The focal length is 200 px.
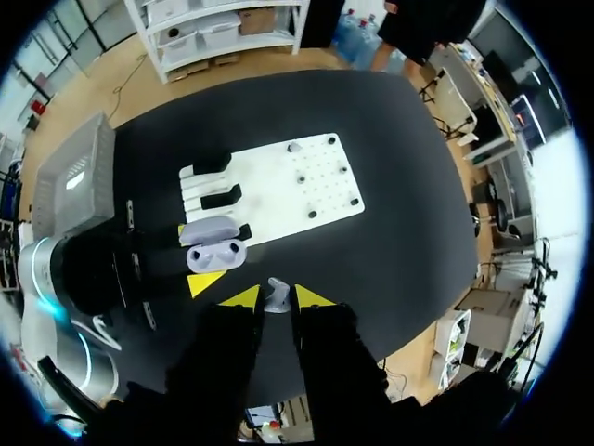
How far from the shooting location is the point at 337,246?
12.66 inches

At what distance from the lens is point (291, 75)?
0.366m

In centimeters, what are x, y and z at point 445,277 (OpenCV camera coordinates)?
(39.3, 14.8, 34.2)

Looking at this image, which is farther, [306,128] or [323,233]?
[306,128]

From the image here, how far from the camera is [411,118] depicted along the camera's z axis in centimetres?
39.2

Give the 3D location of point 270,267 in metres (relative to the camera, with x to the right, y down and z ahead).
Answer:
(-0.023, 0.080, 0.305)

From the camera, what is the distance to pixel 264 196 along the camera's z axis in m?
0.313

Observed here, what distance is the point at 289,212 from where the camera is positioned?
0.314 metres

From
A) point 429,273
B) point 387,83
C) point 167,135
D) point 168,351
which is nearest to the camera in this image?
point 168,351

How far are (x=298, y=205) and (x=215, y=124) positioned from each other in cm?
22.0

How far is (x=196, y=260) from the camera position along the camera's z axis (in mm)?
146

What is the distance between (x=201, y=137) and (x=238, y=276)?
0.258 meters

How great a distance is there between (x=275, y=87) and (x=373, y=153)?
249 mm

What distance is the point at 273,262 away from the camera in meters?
0.306

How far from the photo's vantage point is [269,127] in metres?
0.338

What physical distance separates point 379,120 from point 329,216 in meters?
0.267

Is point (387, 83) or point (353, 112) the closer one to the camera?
point (353, 112)
